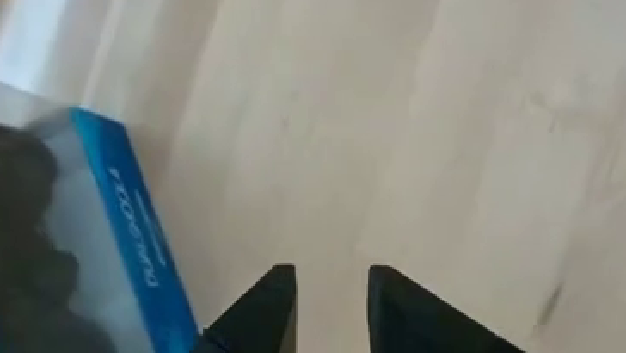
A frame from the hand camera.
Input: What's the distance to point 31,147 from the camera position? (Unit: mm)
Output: 314 millimetres.
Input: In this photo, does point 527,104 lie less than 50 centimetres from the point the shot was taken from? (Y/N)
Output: Y
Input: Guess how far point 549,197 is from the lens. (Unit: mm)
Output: Approximately 280 millimetres.
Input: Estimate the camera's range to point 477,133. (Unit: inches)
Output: Close to 11.8 inches.
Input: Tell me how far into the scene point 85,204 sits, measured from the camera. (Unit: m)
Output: I'd estimate 0.321 metres.
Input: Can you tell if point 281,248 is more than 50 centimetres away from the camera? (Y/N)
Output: N
